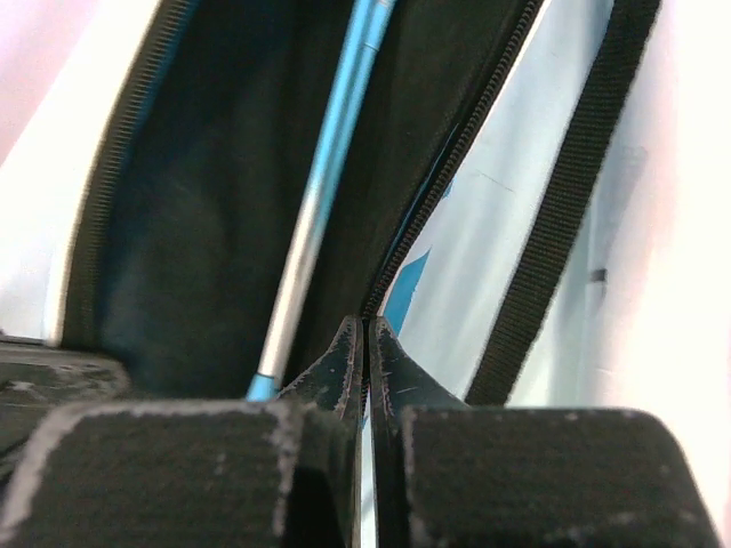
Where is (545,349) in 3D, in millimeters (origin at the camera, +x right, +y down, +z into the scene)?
(100, 42, 254)

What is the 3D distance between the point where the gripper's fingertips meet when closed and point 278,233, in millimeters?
57

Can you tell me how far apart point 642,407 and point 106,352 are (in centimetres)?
21.9

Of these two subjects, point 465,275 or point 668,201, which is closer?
point 668,201

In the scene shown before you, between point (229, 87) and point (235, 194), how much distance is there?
4.3cm

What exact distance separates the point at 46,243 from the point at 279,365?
31.0 cm

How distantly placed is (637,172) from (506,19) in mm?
112

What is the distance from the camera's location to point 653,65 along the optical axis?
0.21m

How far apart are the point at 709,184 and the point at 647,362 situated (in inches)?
3.21

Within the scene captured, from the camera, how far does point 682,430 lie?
0.593 feet

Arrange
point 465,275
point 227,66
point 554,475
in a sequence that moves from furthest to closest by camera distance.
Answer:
1. point 465,275
2. point 227,66
3. point 554,475

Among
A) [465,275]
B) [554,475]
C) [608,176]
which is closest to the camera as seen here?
[554,475]

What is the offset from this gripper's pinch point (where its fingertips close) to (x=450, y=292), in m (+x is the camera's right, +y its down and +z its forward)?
(0.050, -0.007, 0.123)

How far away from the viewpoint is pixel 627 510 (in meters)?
0.03

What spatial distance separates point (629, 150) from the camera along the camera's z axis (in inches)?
8.15

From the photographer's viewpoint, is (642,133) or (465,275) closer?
(642,133)

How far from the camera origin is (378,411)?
0.07m

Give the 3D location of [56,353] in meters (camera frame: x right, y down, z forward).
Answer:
(-0.112, 0.027, 0.158)

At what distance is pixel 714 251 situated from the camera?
187 millimetres

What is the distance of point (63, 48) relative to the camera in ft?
1.32

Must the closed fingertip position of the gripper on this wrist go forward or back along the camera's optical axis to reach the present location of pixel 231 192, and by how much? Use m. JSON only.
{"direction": "forward", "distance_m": 0.029}

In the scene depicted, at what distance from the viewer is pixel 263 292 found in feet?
0.59

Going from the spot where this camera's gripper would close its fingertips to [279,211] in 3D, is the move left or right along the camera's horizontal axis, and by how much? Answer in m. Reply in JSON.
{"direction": "left", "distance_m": 0.035}

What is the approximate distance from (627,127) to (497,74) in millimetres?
111

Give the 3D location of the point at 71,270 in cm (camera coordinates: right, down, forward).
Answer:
(-10.9, -0.3, 16.1)

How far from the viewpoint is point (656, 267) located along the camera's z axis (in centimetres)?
19.3

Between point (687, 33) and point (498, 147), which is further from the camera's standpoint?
point (498, 147)
